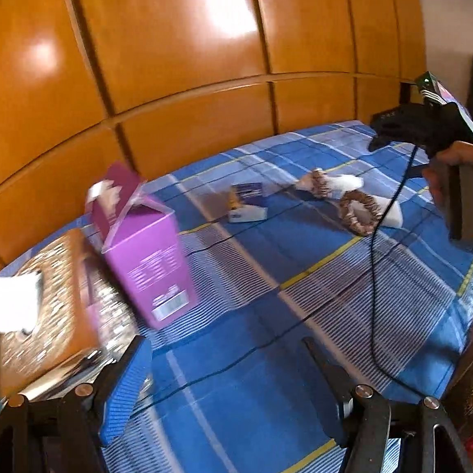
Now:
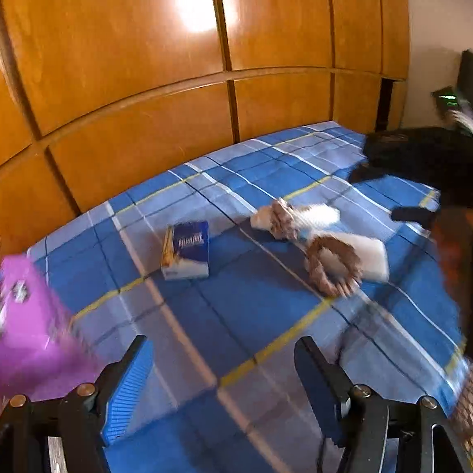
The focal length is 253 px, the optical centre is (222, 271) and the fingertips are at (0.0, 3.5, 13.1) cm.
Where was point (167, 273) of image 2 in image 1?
[233, 216]
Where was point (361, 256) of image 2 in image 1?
[381, 207]
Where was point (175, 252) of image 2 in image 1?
[240, 200]
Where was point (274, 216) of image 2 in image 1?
[314, 180]
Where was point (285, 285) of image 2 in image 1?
[325, 226]
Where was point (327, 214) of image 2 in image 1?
[354, 181]
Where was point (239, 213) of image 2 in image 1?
[285, 181]
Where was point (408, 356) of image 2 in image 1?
[424, 277]
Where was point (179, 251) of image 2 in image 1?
[244, 199]
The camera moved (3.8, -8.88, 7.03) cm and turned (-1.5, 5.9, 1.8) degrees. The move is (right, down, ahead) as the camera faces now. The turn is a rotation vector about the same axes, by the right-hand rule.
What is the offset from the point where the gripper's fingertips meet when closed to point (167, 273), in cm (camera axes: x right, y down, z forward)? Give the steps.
Match in image 1: (233, 216)
Lens distortion: small
With the camera's turn undone = (233, 216) rotated by (1.5, -5.9, -1.8) degrees = (205, 209)
Disparity in y = 209 − 273 = -64 px
Pixels from centre = 209 − 271 = -62 px
Depth = (focal length × move down − pixels from centre × move ahead) ÷ disparity = (253 × (-8.88) − (-62) × 7.03) ÷ (-64) = (-2246.64 − (-435.86)) ÷ (-64) = -1810.78 ÷ (-64) = 28.3 cm
Right of the camera = (x − centre x) × depth ÷ focal length = (167 − 222) × 28.3 ÷ 253 = -6.2 cm
Down from the camera = (y − centre y) × depth ÷ focal length = (273 − 271) × 28.3 ÷ 253 = 0.2 cm
Offset = (right, down, depth) − fingertips = (-6.2, 0.2, 28.3) − (0.0, 3.5, 13.1) = (-6.2, -3.3, 15.2) cm
Would the fingertips close on that exact spot? no
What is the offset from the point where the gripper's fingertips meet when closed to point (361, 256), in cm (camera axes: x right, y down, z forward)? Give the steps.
Match in image 1: (381, 207)
Lens distortion: too large to triangulate
Depth ≈ 25.1 cm
Right of the camera ≈ 15.5 cm
Down from the camera ≈ -1.7 cm
Offset = (right, down, depth) − fingertips = (15.5, -1.7, 25.1) − (0.0, 3.5, 13.1) = (15.5, -5.2, 12.0) cm
Would the fingertips close on that exact spot? no
